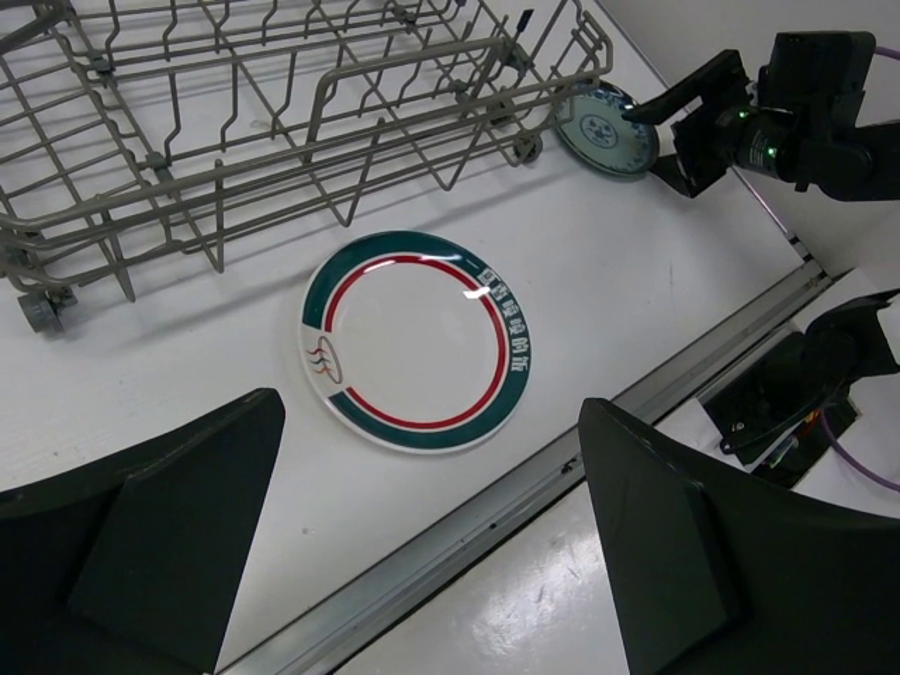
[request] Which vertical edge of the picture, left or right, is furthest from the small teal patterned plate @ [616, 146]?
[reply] left
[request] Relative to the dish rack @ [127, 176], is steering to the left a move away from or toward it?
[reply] toward
